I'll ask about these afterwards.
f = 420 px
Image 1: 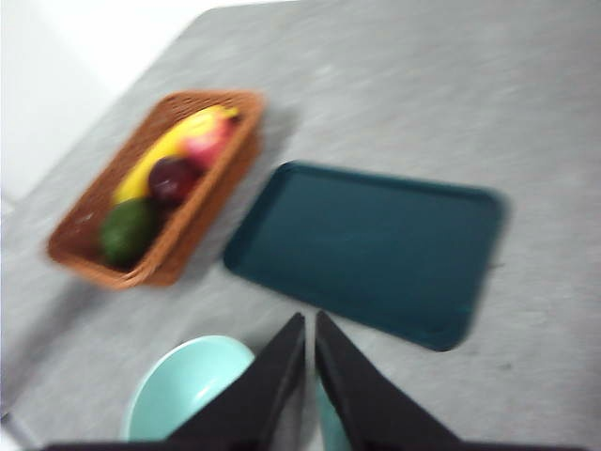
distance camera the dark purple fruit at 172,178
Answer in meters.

It's 0.505 m away.

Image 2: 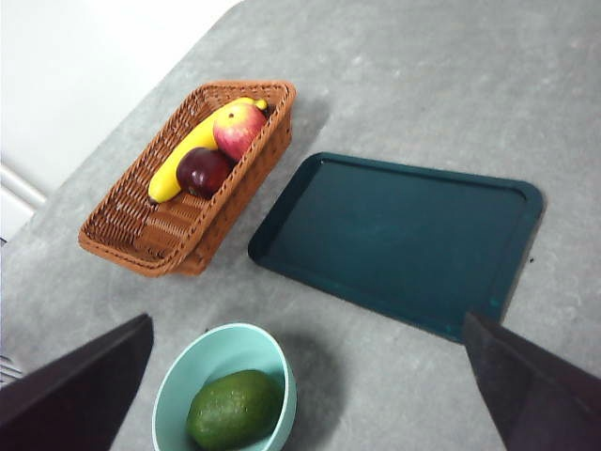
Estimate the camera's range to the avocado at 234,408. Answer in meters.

I'd say 0.326 m.

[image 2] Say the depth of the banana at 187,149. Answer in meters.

Around 0.569 m.

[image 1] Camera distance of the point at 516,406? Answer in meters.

It's about 0.295 m away.

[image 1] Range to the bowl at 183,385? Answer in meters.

Its depth is about 0.374 m.

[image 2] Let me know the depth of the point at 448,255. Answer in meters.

0.378 m.

